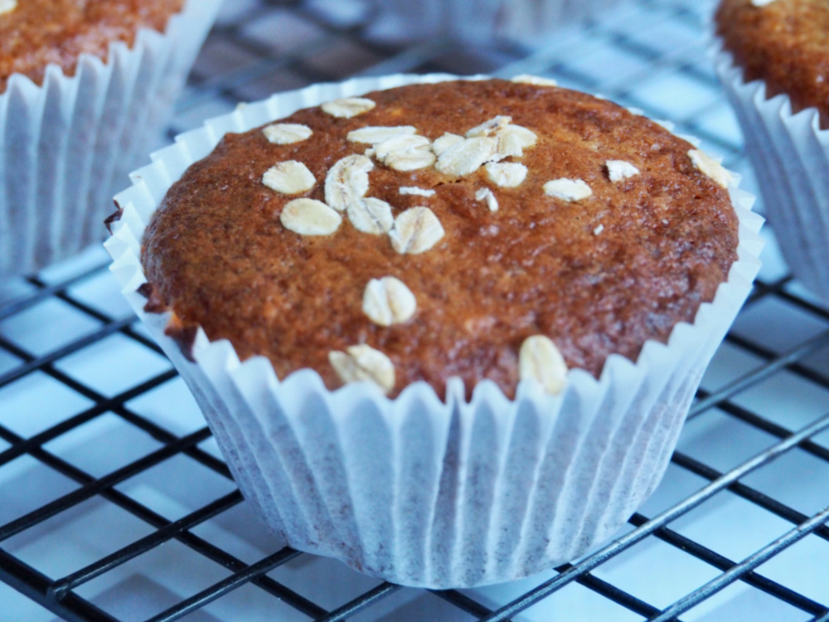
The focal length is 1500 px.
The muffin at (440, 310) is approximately 64 millimeters in width.
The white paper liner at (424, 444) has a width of 59 millimeters.
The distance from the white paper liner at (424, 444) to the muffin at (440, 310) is 14 millimeters.
